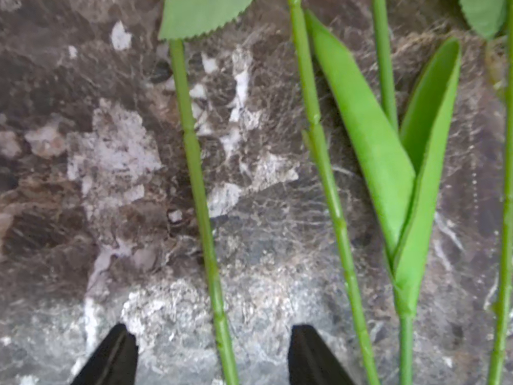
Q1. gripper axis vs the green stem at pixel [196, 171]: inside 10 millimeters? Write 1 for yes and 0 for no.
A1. 0

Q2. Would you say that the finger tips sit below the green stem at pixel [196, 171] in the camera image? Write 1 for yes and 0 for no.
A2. 1.

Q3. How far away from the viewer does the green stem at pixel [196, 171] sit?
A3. Around 124 millimeters.

